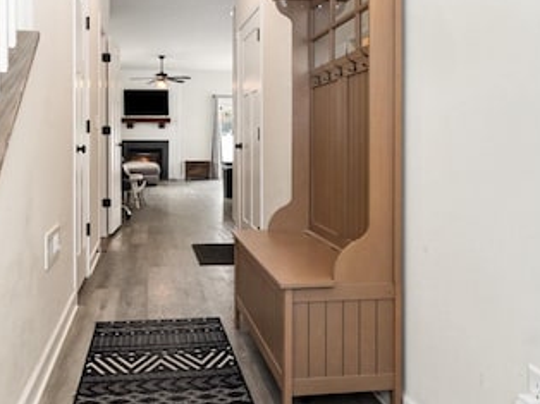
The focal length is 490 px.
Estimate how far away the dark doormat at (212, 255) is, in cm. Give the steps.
Edges: (194, 254), (234, 254)
True span ~ 35.8 cm
Apparent span = 234 - 194 = 40 px
Depth = focal length * true span / apparent span = 490 * 35.8 / 40 = 438.6 cm
